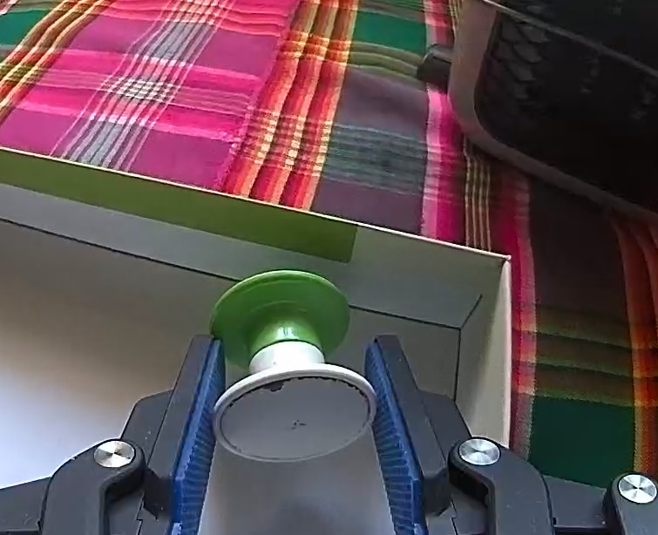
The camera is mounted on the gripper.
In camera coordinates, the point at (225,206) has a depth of 13 centimeters.
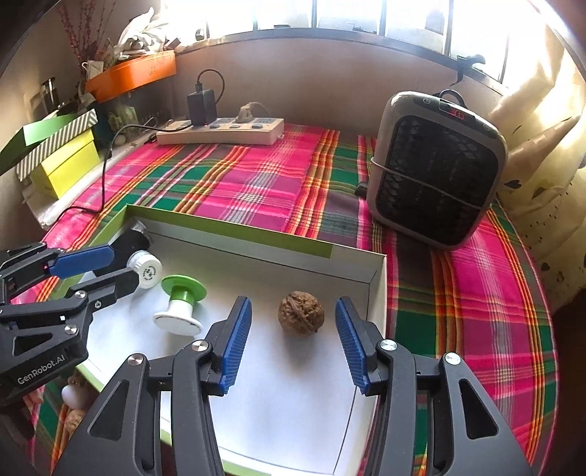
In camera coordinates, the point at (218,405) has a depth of 11 centimeters.
